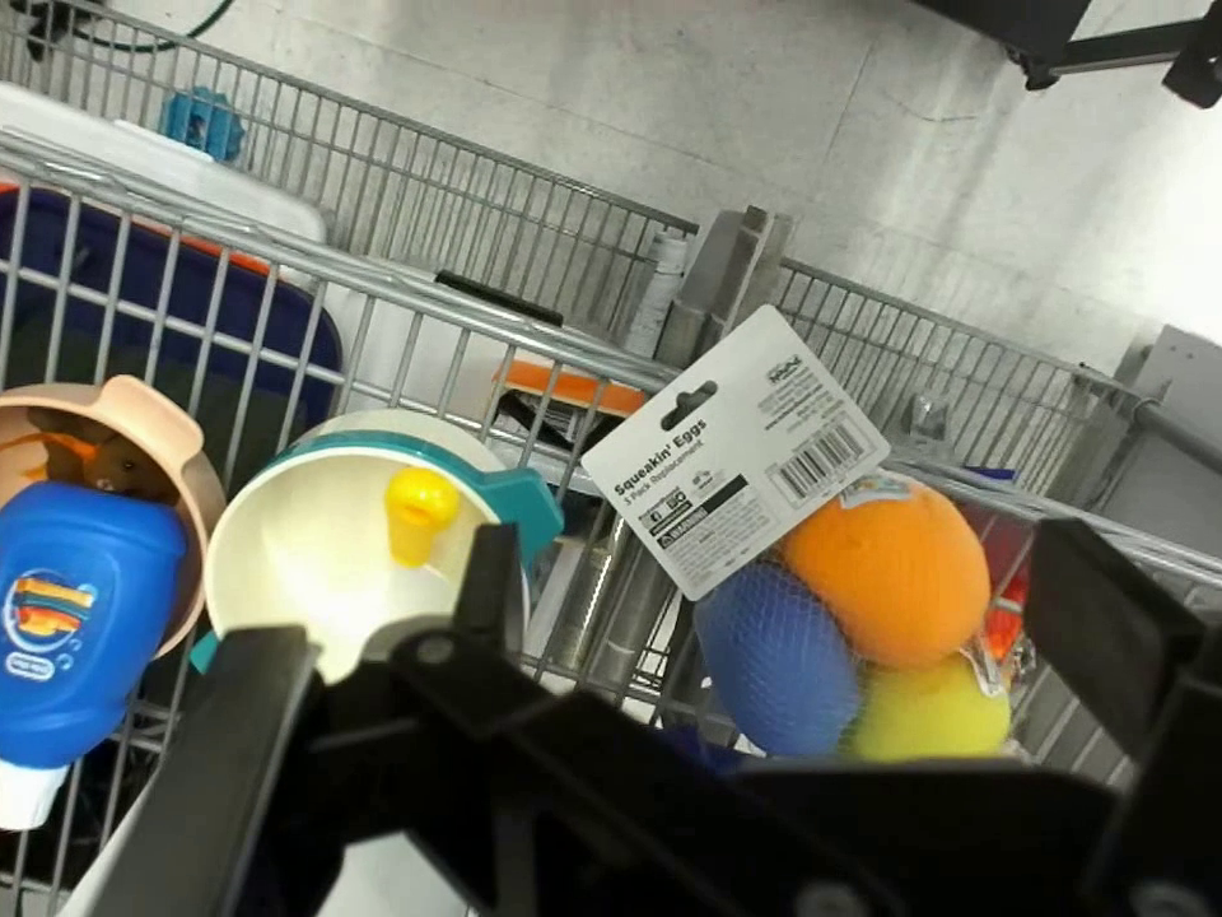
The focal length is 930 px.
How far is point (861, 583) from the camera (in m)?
0.362
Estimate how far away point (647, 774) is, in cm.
8.5
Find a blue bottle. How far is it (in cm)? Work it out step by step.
Position in the image: (68, 606)
Opposite edges: (2, 828), (101, 493)
Size in pixels = √((101 − 2)² + (828 − 493)²) = 349 px
True size ≈ 12.9 cm
Depth = focal length × true size / size in pixels = 930 × 12.9 / 349 = 34.4 cm
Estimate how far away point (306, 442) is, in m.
0.350
